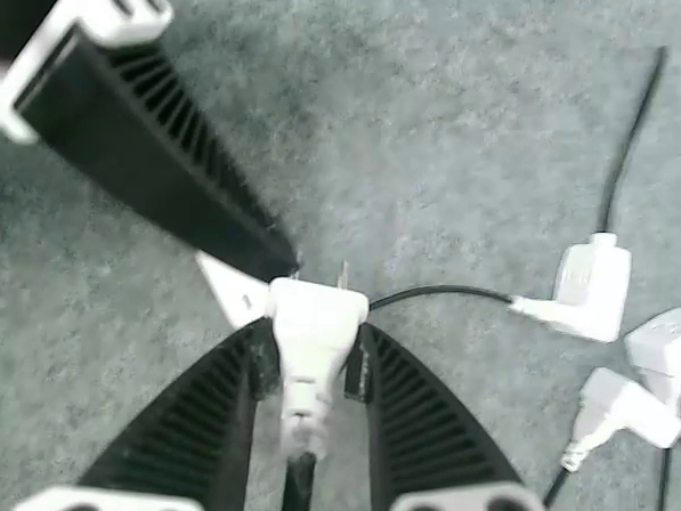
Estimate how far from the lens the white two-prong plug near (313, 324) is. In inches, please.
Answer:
roughly 4.9 in
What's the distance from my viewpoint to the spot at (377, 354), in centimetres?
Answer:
roughly 11.8 cm
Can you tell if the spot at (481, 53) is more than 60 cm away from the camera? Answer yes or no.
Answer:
no
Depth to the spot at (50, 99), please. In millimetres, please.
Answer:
roughly 94 mm
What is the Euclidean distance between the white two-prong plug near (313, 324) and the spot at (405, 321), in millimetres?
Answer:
roughly 139 mm
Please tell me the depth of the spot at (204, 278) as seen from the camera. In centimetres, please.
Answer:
roughly 22.5 cm
